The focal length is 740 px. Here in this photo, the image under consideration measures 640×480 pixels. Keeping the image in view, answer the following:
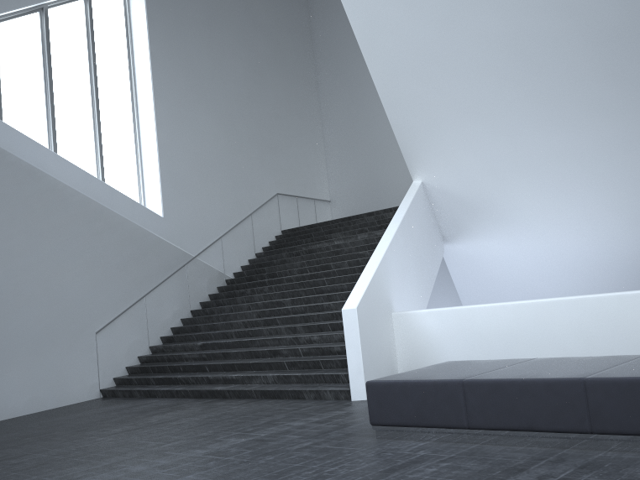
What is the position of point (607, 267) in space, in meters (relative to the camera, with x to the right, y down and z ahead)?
(5.84, 0.56, 14.90)

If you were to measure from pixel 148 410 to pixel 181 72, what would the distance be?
31.6ft

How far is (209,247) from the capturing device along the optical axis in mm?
18721

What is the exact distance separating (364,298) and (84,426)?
174 inches

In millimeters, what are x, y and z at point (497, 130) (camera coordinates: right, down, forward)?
(3183, -1963, 13159)

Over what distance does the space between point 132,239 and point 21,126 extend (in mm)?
3232

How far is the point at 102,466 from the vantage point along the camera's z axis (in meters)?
7.68

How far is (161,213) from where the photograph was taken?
17.3 m

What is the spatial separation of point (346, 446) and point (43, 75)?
37.7 ft

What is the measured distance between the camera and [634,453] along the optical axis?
5629mm

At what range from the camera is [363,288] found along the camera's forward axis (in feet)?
36.0

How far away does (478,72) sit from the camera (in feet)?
40.0

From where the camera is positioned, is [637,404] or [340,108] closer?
[637,404]

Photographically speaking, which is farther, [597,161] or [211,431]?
[597,161]

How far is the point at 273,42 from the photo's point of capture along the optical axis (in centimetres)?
2293

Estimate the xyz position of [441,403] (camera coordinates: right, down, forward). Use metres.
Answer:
(1.11, 1.49, 6.84)

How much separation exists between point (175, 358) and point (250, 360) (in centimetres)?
247

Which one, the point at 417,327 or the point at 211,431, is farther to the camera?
the point at 417,327

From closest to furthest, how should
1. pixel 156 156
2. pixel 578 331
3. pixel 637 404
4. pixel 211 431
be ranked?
pixel 637 404, pixel 211 431, pixel 578 331, pixel 156 156

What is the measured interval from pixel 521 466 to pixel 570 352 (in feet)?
15.3

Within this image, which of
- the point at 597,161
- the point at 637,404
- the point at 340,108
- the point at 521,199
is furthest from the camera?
the point at 340,108

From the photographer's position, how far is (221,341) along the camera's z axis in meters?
14.6

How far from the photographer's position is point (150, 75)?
1760 cm
